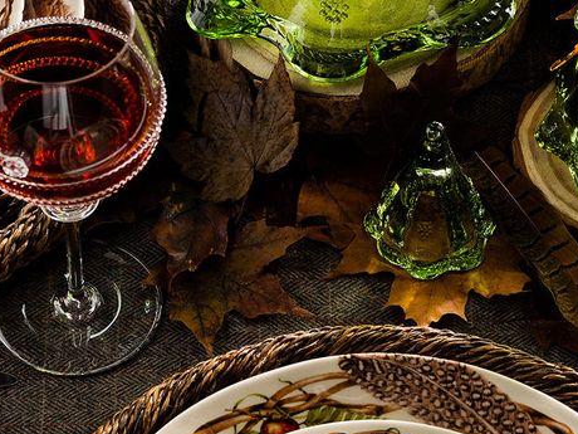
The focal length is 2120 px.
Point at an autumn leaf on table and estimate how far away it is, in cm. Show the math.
Pixel: (437, 288)
Opposite edges: (332, 276), (528, 283)
Apparent span = sqrt((528 - 332)^2 + (283 - 276)^2) = 196 px
Actual span ≈ 10.1 cm
Depth = focal length * actual span / apparent span = 2120 * 10.1 / 196 = 109.2 cm
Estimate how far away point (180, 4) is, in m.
1.133
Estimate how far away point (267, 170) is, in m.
1.098
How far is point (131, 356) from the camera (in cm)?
107.5
